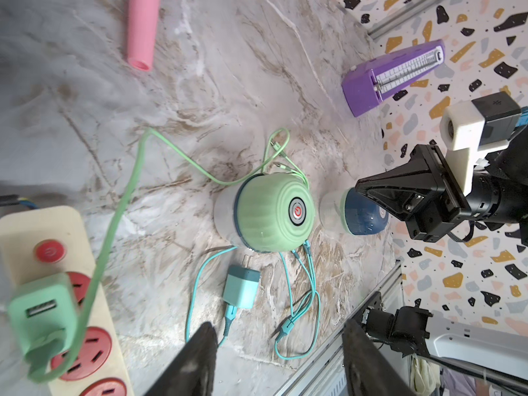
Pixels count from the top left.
- Do you know how far the fingertips are from the mint green plug adapter at pixel (43,312)? Measure in millimeters.
- 147 mm
- If the end effector travels 50 mm straight along where it's pointed, does it stop short of the power strip? Write 1 for yes and 0 for no.
- 1
- How much lateral travel brings the tool tip in line with the power strip? Measure in millimeters.
- 185 mm left
